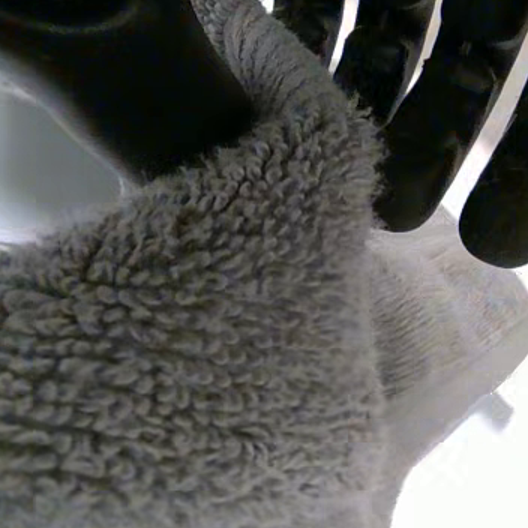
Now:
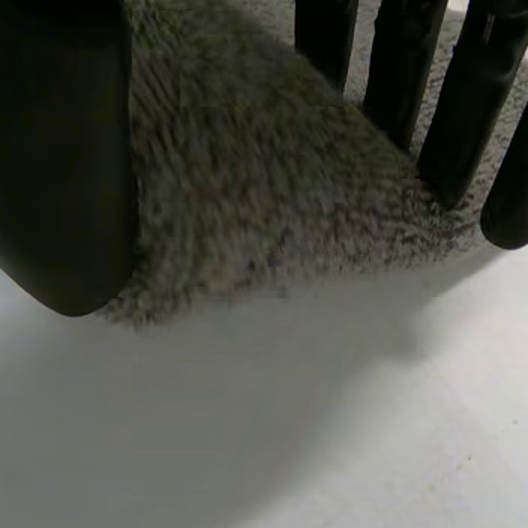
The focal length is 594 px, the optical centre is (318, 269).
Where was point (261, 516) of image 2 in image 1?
out of view
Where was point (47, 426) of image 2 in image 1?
out of view
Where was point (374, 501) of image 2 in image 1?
out of view
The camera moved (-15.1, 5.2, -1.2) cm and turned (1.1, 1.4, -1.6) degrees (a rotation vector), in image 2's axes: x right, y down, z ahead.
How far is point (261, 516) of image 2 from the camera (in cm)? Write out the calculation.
In image 1: out of view, so can't triangulate
Depth ≈ 11.7 cm
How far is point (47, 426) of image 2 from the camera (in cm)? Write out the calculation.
In image 1: out of view, so can't triangulate
Depth ≈ 10.7 cm
